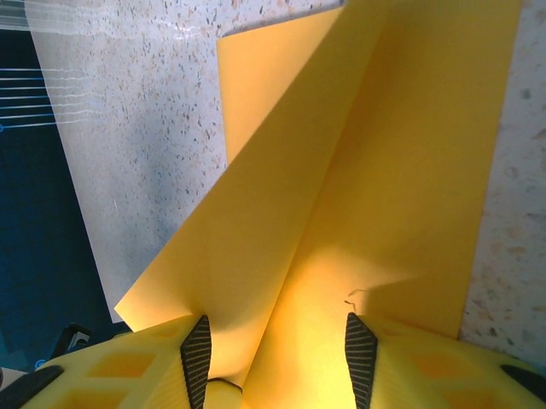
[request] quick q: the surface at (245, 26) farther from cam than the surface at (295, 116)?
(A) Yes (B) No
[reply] A
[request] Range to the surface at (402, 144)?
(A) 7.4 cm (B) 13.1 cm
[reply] A
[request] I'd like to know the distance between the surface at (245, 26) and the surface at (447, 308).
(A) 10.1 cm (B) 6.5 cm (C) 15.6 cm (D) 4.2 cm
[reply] A
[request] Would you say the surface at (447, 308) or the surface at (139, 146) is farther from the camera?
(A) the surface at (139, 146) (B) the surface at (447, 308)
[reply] A
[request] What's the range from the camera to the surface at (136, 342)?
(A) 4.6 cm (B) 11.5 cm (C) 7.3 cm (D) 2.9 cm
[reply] C
